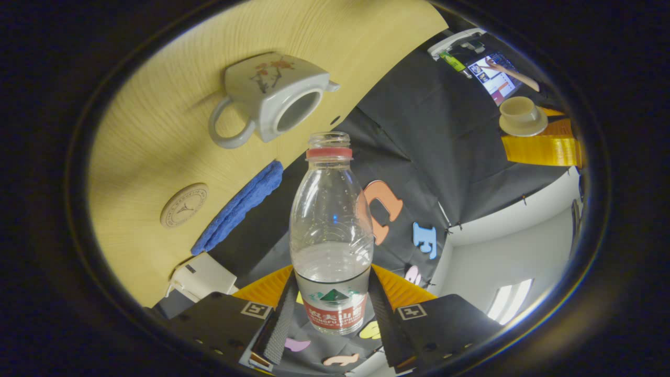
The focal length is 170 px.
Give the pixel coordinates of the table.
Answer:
(157, 157)

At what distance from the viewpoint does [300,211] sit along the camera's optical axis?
10.4cm

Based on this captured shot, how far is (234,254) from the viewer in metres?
0.484

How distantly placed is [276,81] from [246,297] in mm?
159

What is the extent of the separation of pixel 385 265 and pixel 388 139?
91.3 cm

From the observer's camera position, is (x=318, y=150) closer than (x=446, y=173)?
Yes

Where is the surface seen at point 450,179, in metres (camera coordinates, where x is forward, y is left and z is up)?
(1.065, -0.862, 0.117)

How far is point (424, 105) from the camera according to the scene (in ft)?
2.367

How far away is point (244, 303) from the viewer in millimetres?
61

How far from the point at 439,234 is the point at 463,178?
0.594 m

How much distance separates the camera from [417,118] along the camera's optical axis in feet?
2.721

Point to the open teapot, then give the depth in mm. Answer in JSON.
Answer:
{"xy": [272, 97], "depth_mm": 84}

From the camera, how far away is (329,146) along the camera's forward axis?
4.06 inches

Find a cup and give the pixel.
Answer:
(522, 114)

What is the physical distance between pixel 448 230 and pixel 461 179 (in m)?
0.679

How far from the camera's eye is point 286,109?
4.11 inches

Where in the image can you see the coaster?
(184, 204)

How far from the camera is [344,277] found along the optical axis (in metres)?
0.097

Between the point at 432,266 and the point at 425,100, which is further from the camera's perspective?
the point at 432,266

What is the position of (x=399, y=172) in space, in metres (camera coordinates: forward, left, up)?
(1.055, -0.412, 0.157)

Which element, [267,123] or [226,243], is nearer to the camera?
[267,123]

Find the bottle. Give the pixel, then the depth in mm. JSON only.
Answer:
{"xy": [331, 230], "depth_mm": 98}
